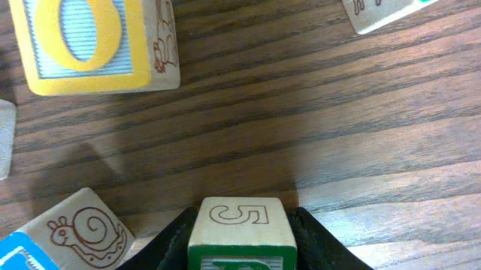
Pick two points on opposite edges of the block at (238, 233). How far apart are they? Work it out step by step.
Real size ≈ 3.0 cm
Opposite edges: (192, 233), (292, 233)
Size in the image = 292 - 192 = 100 px
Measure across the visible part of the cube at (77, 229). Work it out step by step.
Real size ≈ 3.5 cm
Opposite edges: (19, 229), (127, 229)
Size in the image = 127 - 19 = 108 px
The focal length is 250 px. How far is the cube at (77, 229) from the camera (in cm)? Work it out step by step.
Distance from the camera = focal length * real size / size in the image = 250 * 3.5 / 108 = 8.1 cm
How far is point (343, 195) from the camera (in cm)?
9.5
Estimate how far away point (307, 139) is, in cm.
9.1
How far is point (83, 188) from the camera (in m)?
0.09
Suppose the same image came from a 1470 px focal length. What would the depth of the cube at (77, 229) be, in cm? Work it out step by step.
Distance from the camera = focal length * real size / size in the image = 1470 * 3.5 / 108 = 47.6 cm
